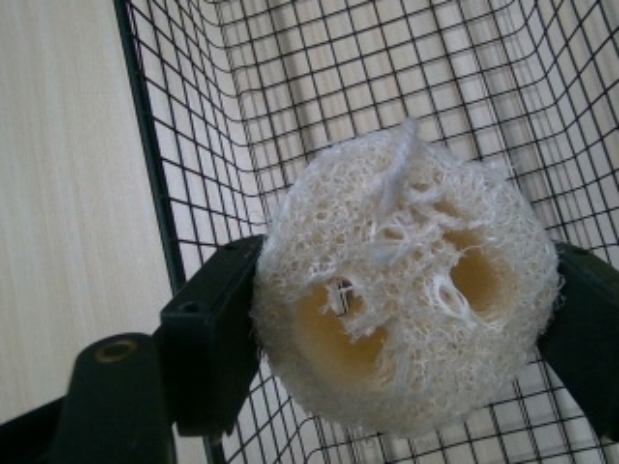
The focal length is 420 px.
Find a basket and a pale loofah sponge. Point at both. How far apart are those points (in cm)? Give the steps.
Basket: at (532, 82), depth ≈ 19.0 cm
Pale loofah sponge: at (407, 275), depth ≈ 6.9 cm
Difference in the image plane ≈ 10.4 cm
Depth difference = 19.0 − 6.9 = 12.1 cm
Distance = √(difference in the image plane² + depth difference²) = √(10.4² + 12.1²) = 16.0 cm
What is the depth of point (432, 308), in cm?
7.0
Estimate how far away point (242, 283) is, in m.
0.075
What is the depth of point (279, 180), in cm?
20.2
